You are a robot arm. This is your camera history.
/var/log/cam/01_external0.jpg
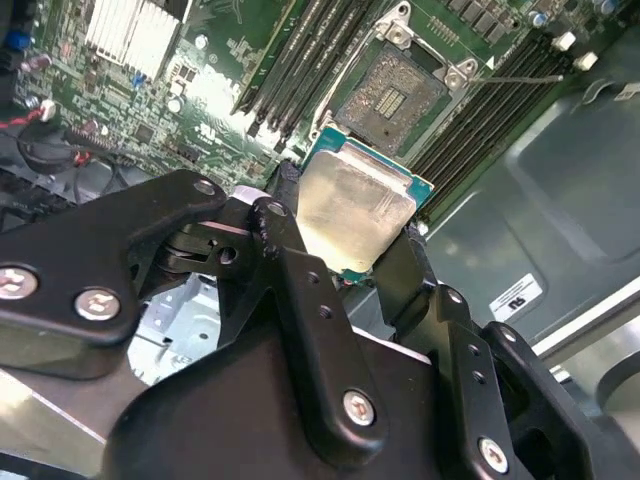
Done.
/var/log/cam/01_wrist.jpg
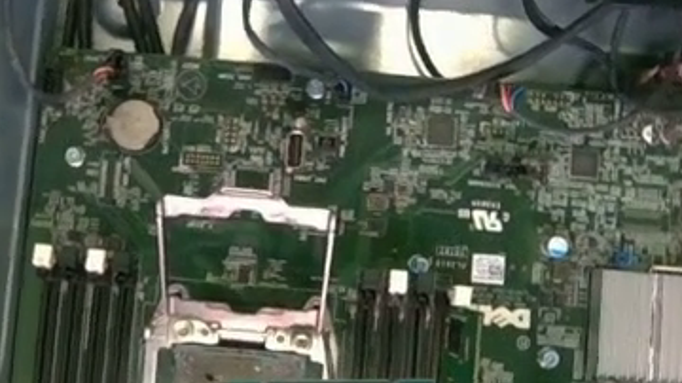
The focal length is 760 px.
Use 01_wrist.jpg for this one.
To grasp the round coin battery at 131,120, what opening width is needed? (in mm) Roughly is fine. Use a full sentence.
In reality, the round coin battery at 131,120 is 20 mm wide.

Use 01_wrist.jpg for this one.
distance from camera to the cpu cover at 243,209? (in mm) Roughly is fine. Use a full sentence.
The range from the camera to the cpu cover at 243,209 is 300 mm.

